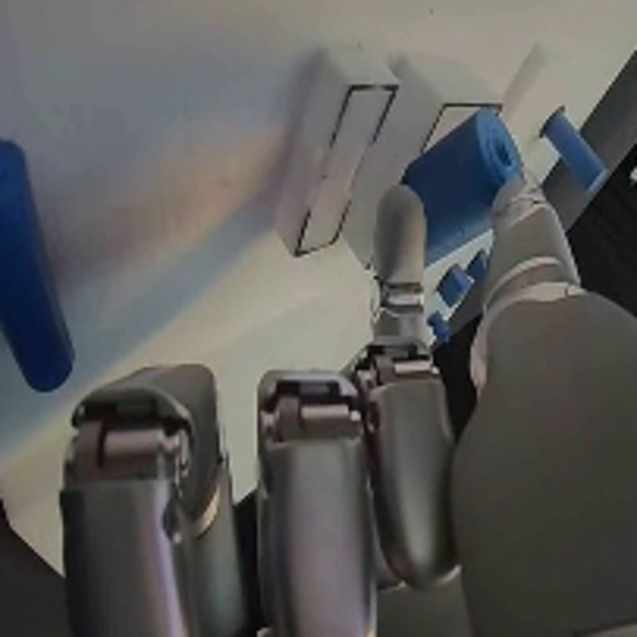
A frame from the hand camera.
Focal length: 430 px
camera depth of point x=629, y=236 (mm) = 1788
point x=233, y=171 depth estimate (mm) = 119
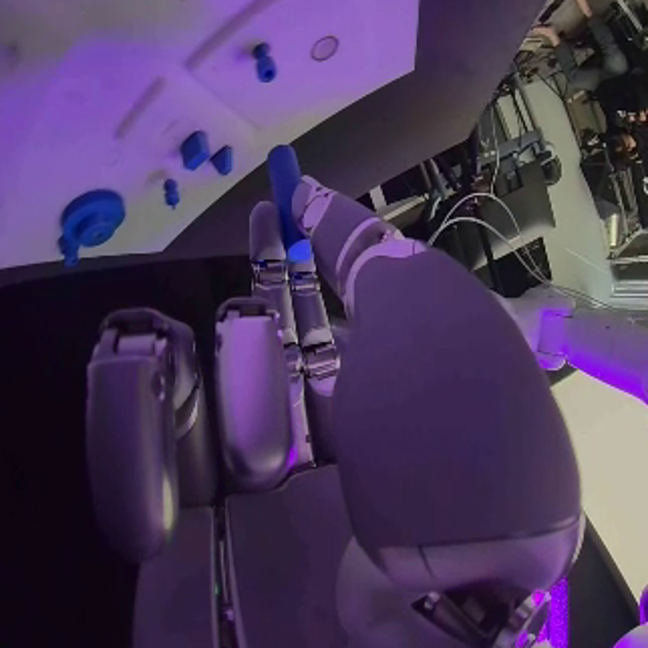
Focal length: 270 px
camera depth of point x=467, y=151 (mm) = 651
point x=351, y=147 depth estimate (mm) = 371
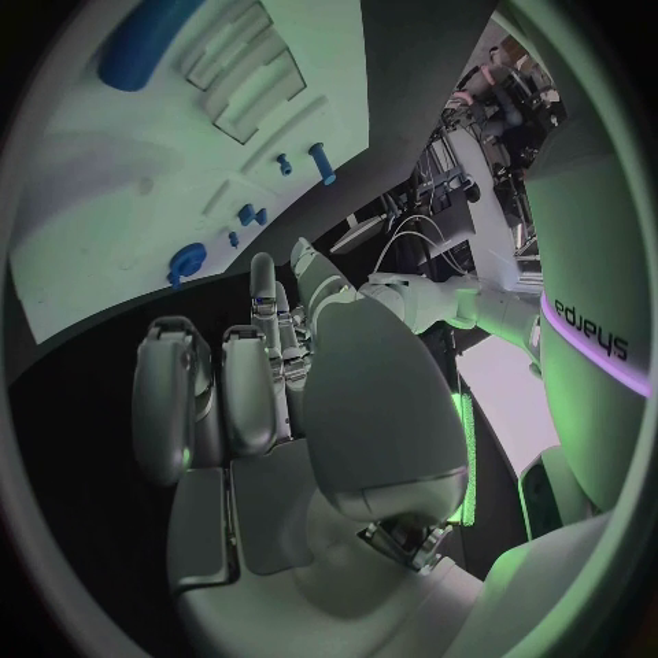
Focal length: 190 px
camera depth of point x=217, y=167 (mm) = 140
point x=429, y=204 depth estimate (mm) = 1237
